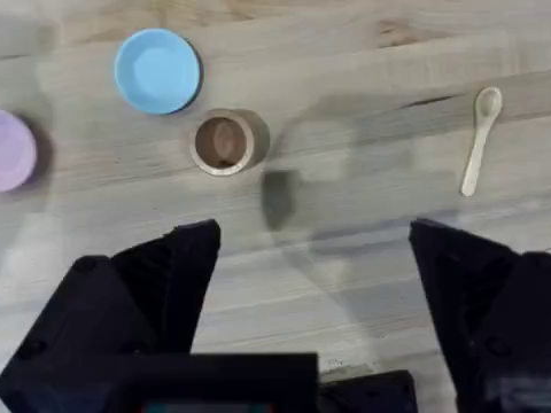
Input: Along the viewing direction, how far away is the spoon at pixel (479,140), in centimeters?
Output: roughly 40.4 cm
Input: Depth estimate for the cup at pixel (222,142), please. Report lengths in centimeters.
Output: roughly 38.8 cm
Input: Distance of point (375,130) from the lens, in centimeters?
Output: roughly 41.3 cm
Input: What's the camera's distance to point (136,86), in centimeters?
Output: roughly 41.3 cm
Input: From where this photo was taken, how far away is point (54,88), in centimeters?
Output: roughly 42.3 cm
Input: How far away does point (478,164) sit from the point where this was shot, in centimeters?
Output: roughly 40.8 cm
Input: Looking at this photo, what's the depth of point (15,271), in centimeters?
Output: roughly 44.9 cm
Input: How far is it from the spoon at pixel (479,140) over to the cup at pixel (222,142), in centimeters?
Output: roughly 25.3 cm
